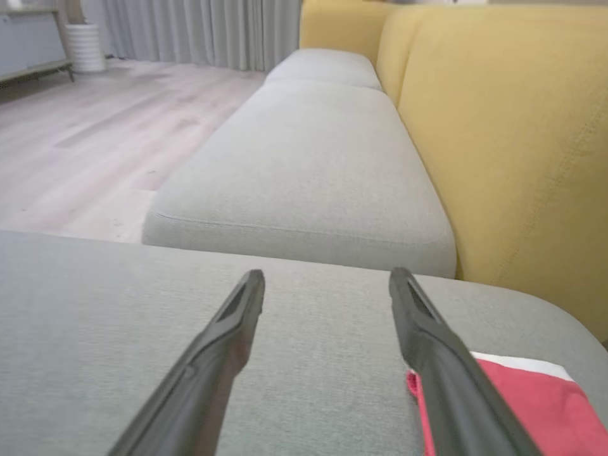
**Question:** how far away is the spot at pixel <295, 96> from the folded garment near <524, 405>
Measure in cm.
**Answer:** 104.4 cm.

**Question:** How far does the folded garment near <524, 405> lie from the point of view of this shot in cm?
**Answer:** 21.6 cm.

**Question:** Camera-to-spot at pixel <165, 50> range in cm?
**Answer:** 346.3 cm.

